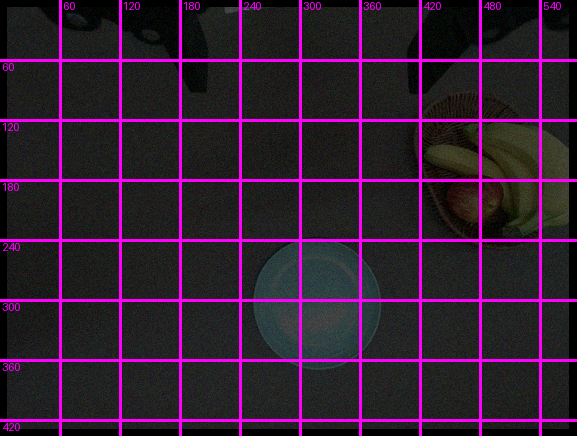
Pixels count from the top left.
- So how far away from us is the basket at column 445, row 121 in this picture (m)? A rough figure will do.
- approximately 0.60 m
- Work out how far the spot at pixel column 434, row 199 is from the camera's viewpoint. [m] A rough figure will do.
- approximately 0.55 m
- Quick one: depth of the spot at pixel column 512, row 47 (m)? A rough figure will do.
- approximately 0.63 m
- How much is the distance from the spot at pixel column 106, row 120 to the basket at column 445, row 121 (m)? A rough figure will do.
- approximately 0.61 m
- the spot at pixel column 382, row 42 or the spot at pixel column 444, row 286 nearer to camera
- the spot at pixel column 444, row 286
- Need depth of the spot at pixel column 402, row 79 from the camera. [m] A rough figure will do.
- approximately 0.62 m
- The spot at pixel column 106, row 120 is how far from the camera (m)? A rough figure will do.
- approximately 0.61 m
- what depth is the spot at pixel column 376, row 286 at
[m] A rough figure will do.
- approximately 0.53 m
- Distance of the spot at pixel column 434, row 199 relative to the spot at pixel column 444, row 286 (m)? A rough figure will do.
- approximately 0.14 m
